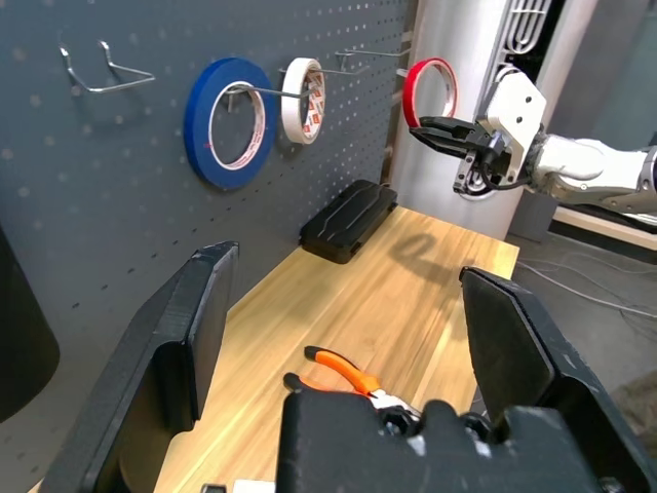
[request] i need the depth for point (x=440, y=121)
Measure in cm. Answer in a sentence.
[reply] Point (x=440, y=121) is at a depth of 49.3 cm.
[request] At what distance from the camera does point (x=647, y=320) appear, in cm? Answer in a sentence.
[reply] From the lens, point (x=647, y=320) is about 121.5 cm away.
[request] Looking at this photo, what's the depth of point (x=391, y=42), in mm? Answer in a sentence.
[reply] The distance between the lens and point (x=391, y=42) is 650 mm.
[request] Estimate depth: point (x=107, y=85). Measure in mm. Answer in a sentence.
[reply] Seen from the camera, point (x=107, y=85) lies at a depth of 267 mm.
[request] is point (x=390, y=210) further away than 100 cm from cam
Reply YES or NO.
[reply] NO
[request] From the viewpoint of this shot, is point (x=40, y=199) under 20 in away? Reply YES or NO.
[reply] YES
